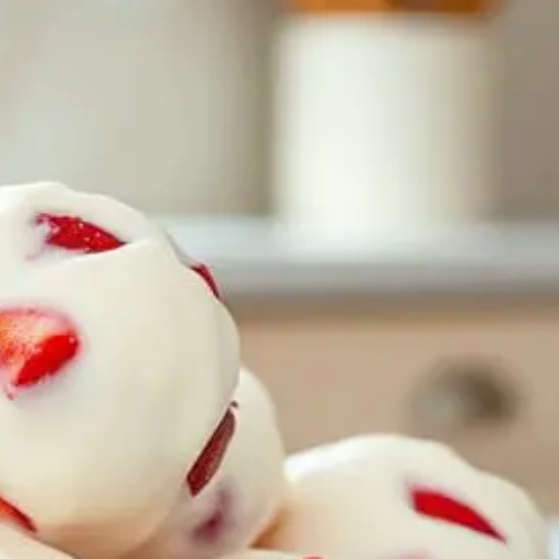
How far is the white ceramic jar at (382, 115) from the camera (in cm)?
260.4
